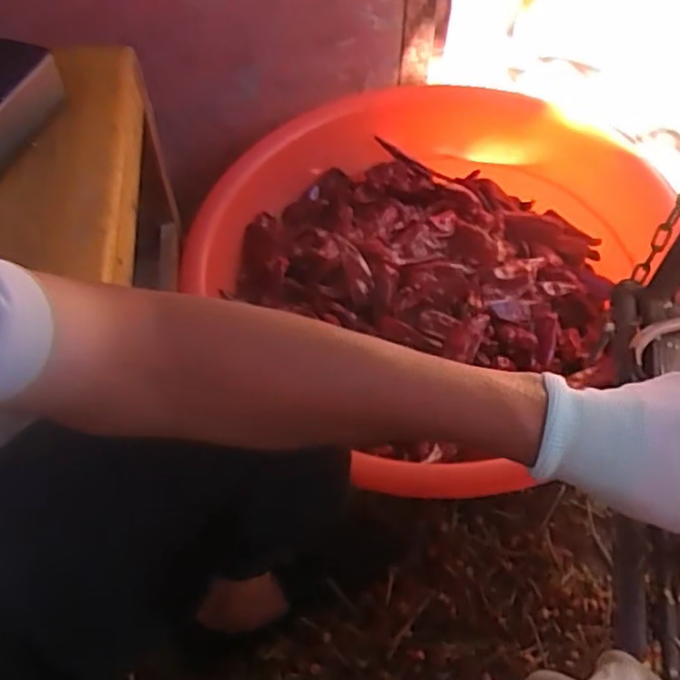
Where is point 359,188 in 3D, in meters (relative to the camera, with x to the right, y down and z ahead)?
(0.028, -0.202, 0.951)

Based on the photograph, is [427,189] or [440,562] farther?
[427,189]

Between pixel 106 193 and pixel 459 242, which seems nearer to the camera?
pixel 106 193

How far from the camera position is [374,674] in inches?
27.02

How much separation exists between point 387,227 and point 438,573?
443mm

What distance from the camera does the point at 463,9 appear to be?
111.7 centimetres

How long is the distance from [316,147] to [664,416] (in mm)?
725

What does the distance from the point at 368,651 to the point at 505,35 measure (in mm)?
1027

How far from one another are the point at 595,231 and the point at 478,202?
0.17 metres

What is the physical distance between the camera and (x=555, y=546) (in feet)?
2.66

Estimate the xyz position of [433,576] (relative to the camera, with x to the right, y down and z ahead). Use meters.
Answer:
(0.108, 0.271, 0.779)

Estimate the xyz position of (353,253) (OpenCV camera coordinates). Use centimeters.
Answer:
(1.8, -10.2, 83.7)

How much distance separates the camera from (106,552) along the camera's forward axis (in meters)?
0.56

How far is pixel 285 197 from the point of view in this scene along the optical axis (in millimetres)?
952

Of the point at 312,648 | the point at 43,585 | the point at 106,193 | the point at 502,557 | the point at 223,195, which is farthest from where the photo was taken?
the point at 223,195

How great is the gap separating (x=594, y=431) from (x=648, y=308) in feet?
0.67

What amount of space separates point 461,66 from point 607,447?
3.385 feet

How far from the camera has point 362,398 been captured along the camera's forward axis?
355 mm

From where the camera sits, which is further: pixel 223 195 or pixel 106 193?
pixel 223 195

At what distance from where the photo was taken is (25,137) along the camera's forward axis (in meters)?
0.60

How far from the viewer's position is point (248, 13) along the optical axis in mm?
880

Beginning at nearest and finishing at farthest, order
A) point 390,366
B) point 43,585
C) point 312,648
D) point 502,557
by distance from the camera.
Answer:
point 390,366 → point 43,585 → point 312,648 → point 502,557

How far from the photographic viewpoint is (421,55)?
1007 mm
